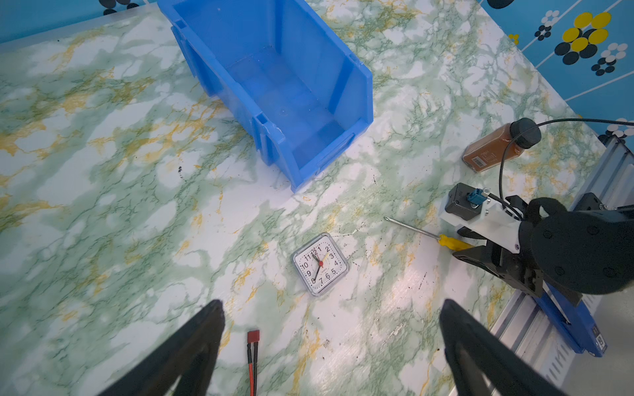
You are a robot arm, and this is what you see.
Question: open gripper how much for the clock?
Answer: My estimate is 6.1 centimeters.

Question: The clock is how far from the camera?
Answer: The clock sits about 28.9 centimeters away.

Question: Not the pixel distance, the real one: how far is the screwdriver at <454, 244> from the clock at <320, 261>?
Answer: Somewhere around 22.2 centimeters.

